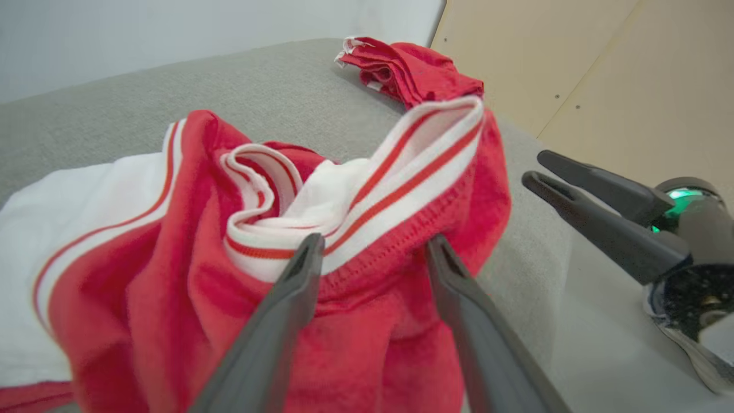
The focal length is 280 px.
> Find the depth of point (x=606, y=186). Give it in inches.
Close to 6.9 inches.
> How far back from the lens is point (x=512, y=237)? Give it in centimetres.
It's about 25.9 centimetres away.
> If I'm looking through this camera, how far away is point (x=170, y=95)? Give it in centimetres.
I'd estimate 28.5 centimetres.
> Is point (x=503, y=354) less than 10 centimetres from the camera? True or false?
true
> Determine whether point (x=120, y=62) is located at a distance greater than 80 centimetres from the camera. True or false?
false
